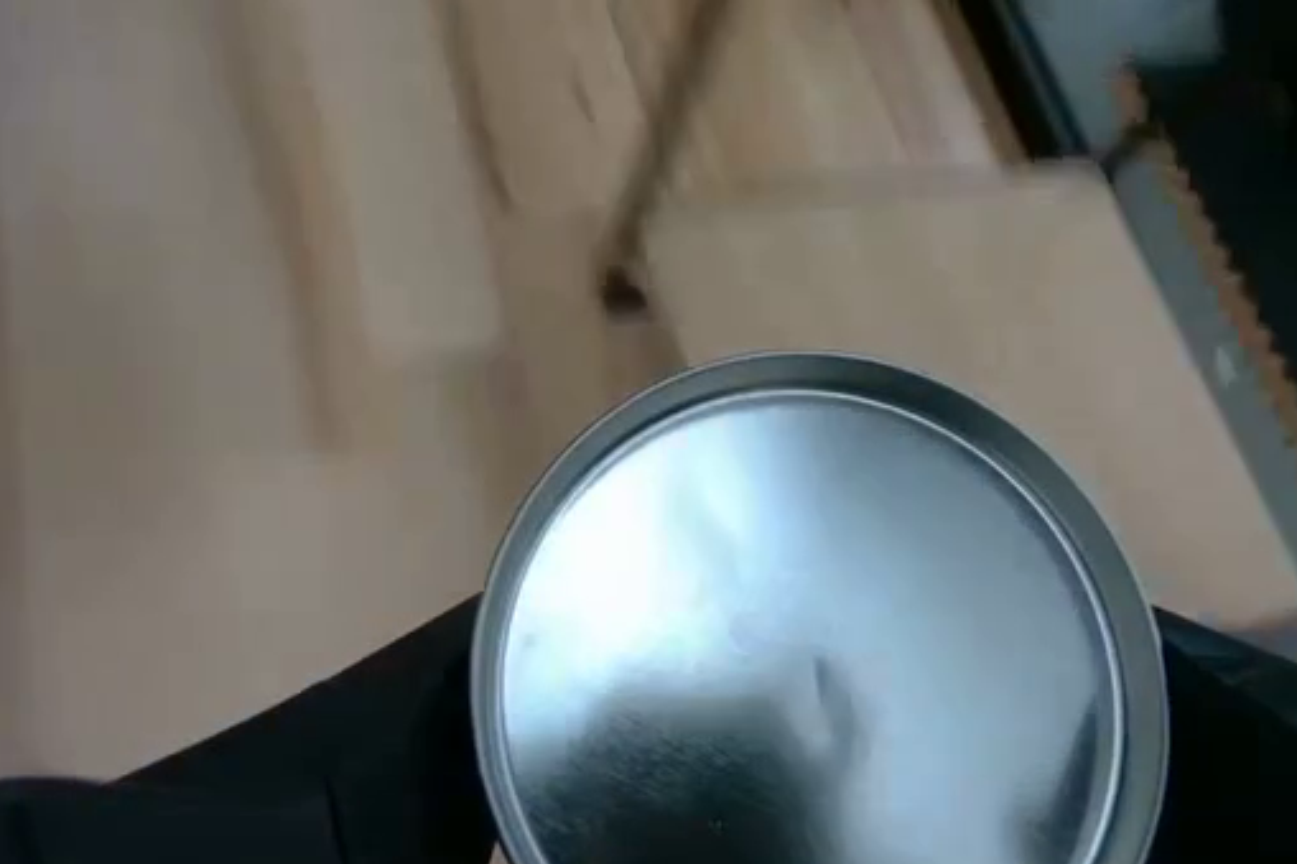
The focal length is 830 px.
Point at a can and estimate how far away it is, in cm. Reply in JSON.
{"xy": [821, 635], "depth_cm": 8.5}
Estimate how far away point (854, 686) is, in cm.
8.4
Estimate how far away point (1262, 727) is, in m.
0.068
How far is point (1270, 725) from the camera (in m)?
0.068
